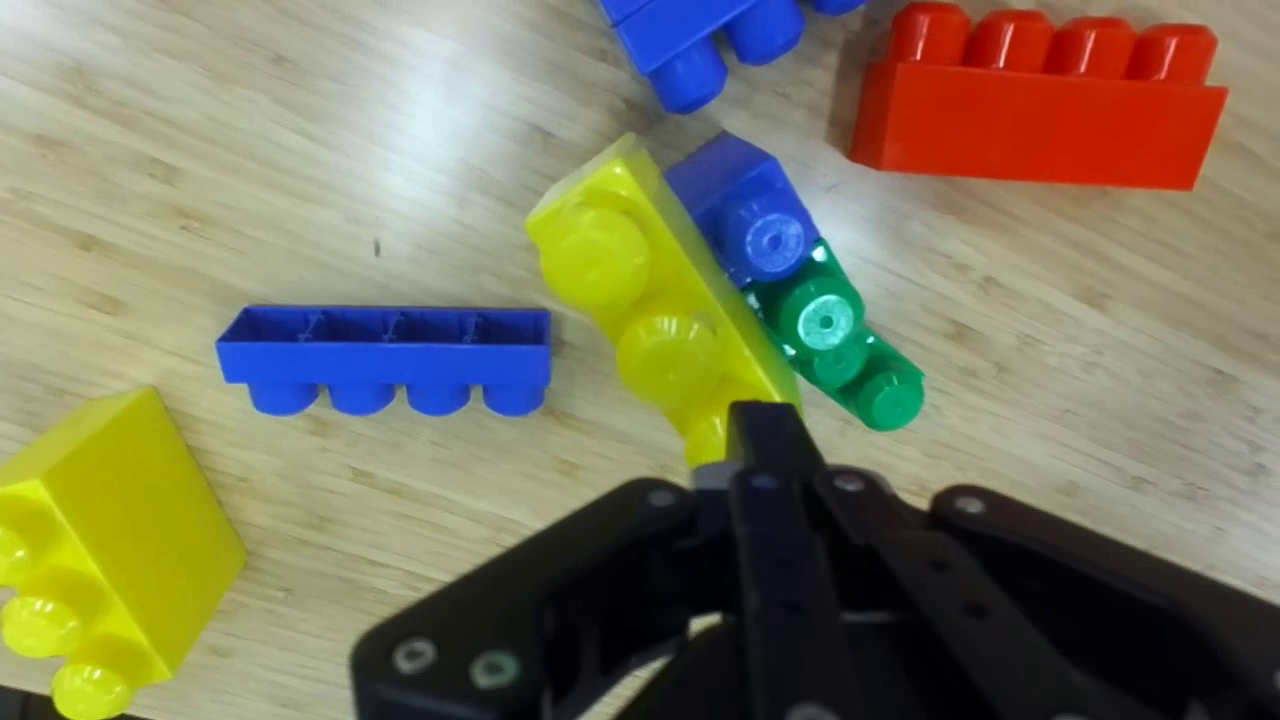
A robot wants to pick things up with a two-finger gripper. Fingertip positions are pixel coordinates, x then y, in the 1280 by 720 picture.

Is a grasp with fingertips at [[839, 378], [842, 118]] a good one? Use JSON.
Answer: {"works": false, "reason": "slips"}

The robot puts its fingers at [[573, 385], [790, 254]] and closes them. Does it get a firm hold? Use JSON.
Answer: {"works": true}

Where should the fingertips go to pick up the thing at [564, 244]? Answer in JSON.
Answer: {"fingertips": [[526, 273], [842, 186]]}

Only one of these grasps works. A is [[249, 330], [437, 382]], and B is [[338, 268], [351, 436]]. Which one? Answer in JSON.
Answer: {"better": "B", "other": "too_narrow"}

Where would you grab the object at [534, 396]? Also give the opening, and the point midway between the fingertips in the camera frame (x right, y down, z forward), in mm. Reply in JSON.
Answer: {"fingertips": [[381, 423], [433, 281]], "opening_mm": 75, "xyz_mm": [-103, -3, 321]}

